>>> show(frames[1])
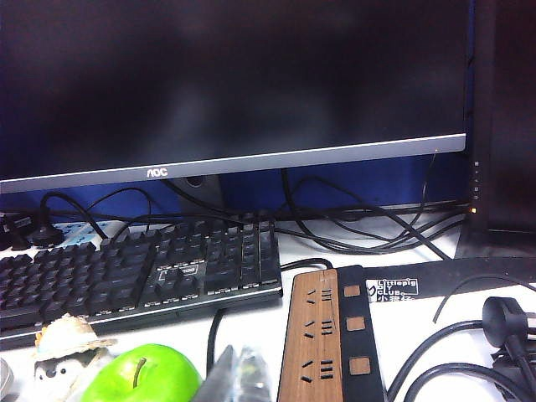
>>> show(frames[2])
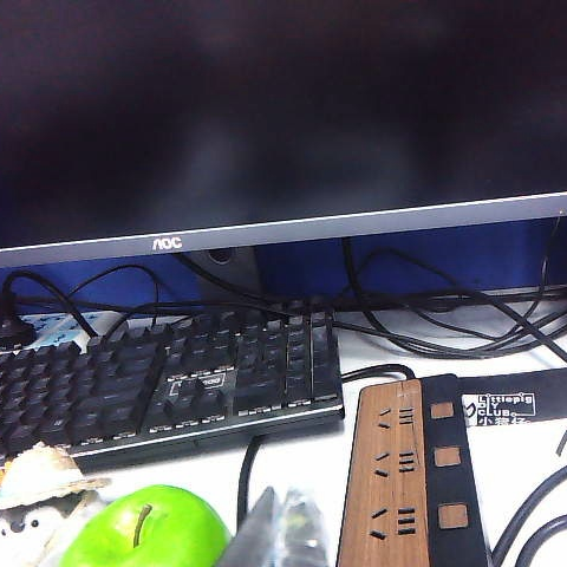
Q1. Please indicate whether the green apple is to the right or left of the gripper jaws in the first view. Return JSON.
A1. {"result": "left"}

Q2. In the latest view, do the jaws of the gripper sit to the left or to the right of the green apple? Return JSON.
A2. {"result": "right"}

